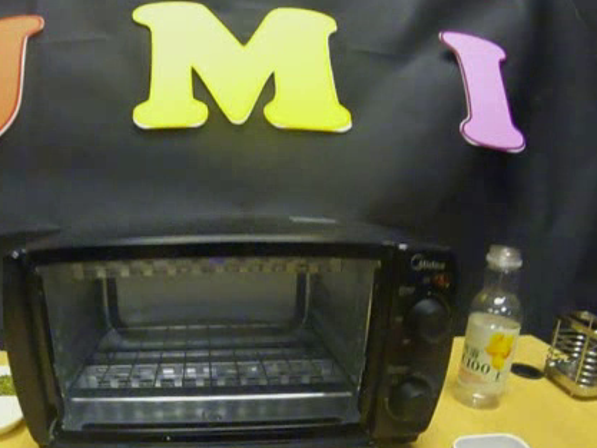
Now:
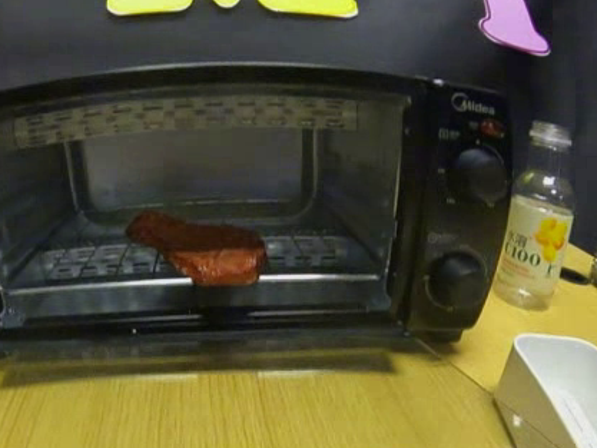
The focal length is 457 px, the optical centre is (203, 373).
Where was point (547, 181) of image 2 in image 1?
[498, 300]
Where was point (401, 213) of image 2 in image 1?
[369, 350]
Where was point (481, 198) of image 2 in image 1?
[428, 339]
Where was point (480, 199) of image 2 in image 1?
[427, 340]
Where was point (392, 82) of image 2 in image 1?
[366, 250]
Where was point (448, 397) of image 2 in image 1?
out of view
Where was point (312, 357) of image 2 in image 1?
out of view
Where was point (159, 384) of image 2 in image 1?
out of view
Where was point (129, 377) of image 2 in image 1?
out of view
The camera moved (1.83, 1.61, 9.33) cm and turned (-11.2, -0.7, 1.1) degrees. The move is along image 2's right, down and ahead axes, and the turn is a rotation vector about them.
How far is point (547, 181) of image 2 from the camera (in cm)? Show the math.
Same point in image 1: (498, 300)
Lens distortion: too large to triangulate
Estimated depth ≈ 26.0 cm
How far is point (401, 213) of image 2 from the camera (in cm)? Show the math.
Same point in image 1: (369, 350)
Lens distortion: too large to triangulate
Estimated depth ≈ 21.8 cm
